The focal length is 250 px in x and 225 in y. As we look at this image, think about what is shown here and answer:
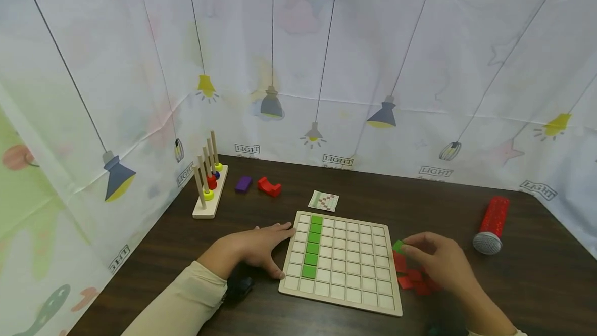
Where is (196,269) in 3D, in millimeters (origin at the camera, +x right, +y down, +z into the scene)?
(-159, 176, 381)

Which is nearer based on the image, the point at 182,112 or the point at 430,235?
the point at 430,235

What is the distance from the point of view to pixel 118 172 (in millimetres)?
405

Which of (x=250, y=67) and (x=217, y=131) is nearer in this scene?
(x=250, y=67)

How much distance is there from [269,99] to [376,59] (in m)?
0.284

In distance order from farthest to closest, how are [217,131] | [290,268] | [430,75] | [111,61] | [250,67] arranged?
[217,131], [250,67], [430,75], [290,268], [111,61]

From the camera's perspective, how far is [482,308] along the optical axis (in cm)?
35.5

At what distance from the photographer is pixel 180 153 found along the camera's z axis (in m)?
0.640

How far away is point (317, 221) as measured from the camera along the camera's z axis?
598 mm

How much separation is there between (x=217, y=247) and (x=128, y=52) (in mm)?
360

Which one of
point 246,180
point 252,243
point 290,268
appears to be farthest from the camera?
point 246,180

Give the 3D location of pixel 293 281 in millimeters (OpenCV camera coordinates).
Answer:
(-9, 240, 471)

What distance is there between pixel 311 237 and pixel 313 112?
1.170 ft

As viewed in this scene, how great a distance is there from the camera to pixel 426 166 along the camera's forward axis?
2.434 feet

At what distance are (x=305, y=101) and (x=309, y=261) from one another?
1.428ft

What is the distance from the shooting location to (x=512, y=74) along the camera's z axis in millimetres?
552

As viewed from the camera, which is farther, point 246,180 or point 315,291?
point 246,180

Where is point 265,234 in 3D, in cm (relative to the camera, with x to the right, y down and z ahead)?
(-6.3, 14.0, 46.9)

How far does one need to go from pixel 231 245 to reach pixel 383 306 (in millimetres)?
294

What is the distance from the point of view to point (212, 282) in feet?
1.227

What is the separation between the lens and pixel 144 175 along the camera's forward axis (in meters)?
0.482

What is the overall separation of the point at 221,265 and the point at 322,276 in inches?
7.96

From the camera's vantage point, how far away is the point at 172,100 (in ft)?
1.772
